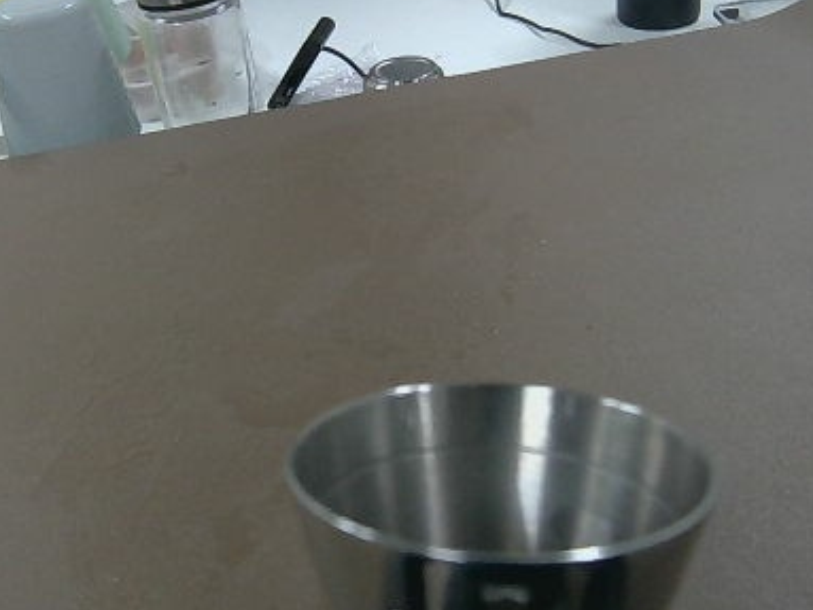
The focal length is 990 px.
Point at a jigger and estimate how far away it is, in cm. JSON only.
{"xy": [499, 530], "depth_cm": 18.2}
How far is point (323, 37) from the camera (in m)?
0.742
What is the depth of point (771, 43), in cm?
52.3
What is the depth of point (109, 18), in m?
0.654
